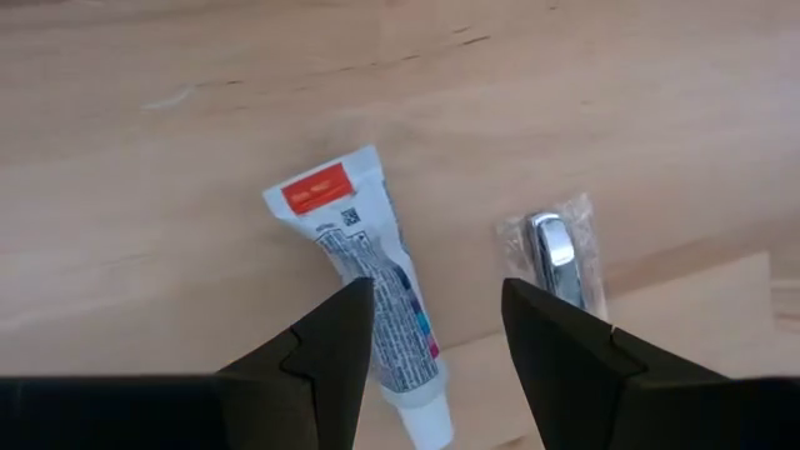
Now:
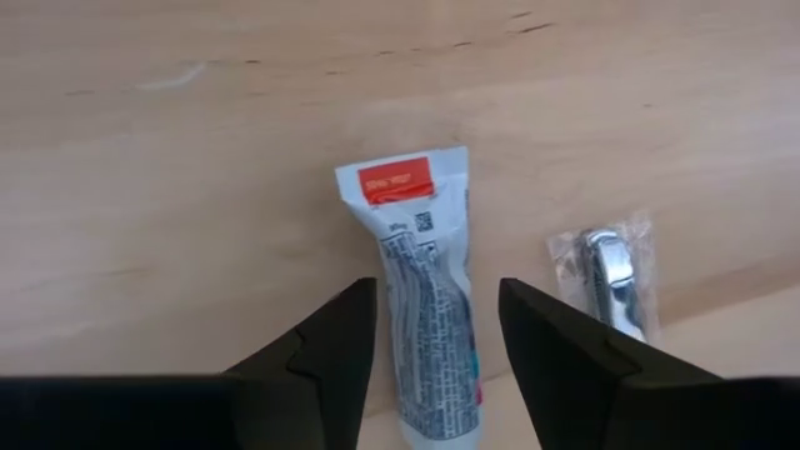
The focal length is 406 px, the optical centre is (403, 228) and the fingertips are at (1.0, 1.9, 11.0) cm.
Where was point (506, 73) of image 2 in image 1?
[451, 80]
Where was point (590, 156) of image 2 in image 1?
[531, 148]
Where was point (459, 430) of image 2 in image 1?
[419, 381]
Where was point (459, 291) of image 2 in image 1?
[394, 268]
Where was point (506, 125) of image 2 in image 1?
[452, 124]
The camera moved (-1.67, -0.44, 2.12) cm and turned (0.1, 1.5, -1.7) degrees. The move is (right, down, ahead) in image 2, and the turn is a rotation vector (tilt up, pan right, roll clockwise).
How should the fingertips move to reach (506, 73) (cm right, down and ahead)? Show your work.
In image 1: (451, 80)
Lens distortion: small
Without the rotation = (451, 80) rotated by (-0.1, -1.5, 1.7) degrees = (445, 83)
Shift in x = 445 - 506 = -61 px
Pixels from centre = 445 - 403 = 42 px
Depth = (focal length * move right - pixels from centre * move ahead) / shift = (406 * (-1.67) - 42 * 2.12) / (-61) = (-678.02 - 89.04) / (-61) = -767.06 / (-61) = 12.6 cm
Right of the camera = (x - centre x) * depth / focal length = (506 - 403) * 12.6 / 406 = 3.2 cm
Down from the camera = (y - centre y) * depth / focal length = (73 - 228) * 12.6 / 406 = -4.8 cm
Offset = (right, down, depth) - fingertips = (3.2, -4.8, 12.6) - (1.0, 1.9, 11.0) = (2.2, -6.7, 1.6) cm
Would closing now pinch that exact spot? no
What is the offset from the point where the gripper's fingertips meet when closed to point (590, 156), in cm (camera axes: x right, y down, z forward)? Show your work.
In image 1: (531, 148)
Lens distortion: small
Without the rotation = (531, 148) rotated by (-0.1, -1.5, 1.7) degrees = (522, 153)
Shift in x = 522 - 590 = -68 px
Pixels from centre = 522 - 403 = 119 px
Depth = (focal length * move right - pixels from centre * move ahead) / shift = (406 * (-1.67) - 119 * 2.12) / (-68) = (-678.02 - 252.28) / (-68) = -930.3 / (-68) = 13.7 cm
Right of the camera = (x - centre x) * depth / focal length = (590 - 403) * 13.7 / 406 = 6.3 cm
Down from the camera = (y - centre y) * depth / focal length = (156 - 228) * 13.7 / 406 = -2.4 cm
Offset = (right, down, depth) - fingertips = (6.3, -2.4, 13.7) - (1.0, 1.9, 11.0) = (5.3, -4.3, 2.7) cm
Would closing now pinch that exact spot? no
